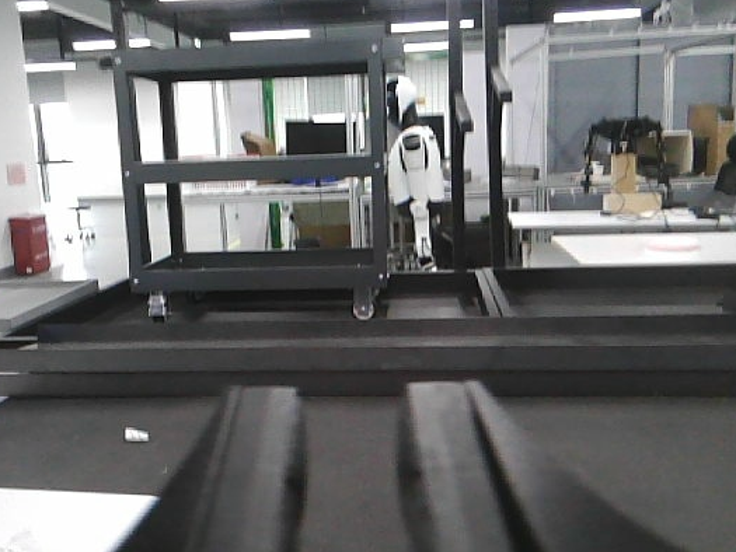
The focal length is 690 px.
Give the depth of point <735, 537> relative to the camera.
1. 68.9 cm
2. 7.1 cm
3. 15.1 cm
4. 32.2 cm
1
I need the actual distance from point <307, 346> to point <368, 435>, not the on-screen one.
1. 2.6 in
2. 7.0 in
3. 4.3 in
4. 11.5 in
2
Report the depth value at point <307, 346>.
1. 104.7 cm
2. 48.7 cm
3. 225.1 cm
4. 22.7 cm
1
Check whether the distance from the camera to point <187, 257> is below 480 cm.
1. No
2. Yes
2
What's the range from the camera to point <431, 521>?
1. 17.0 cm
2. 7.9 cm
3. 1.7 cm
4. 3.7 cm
2
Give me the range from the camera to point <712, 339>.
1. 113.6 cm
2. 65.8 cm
1
